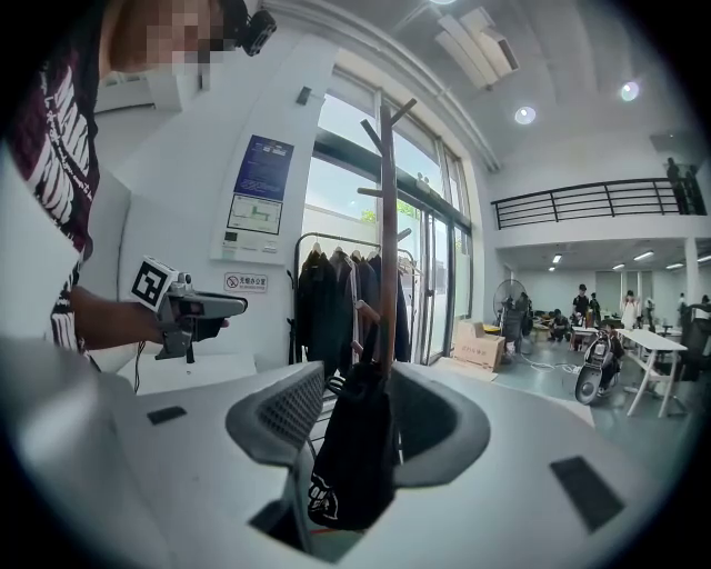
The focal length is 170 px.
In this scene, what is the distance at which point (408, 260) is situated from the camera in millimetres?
1353

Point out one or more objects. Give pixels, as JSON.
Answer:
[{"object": "bag", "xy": [353, 445]}]

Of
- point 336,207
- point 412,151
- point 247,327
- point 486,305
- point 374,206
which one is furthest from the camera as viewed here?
point 486,305

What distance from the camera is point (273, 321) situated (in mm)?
919

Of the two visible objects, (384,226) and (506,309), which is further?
(506,309)

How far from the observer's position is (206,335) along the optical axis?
0.816ft

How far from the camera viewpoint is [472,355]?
219.9 cm

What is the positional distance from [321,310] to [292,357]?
0.36m

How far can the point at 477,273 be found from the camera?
299.2cm

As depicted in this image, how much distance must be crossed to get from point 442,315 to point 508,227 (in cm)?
311.5

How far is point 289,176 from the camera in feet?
3.04

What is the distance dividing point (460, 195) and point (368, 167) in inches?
108.58

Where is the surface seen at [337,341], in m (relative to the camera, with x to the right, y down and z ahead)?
(-0.100, 0.312, 0.852)

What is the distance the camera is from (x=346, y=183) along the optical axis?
1570 mm

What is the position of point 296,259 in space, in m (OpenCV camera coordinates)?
(-0.358, -0.138, 0.961)

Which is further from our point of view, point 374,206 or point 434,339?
point 434,339

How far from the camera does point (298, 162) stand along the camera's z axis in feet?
3.13

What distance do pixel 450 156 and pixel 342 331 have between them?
175.36 inches
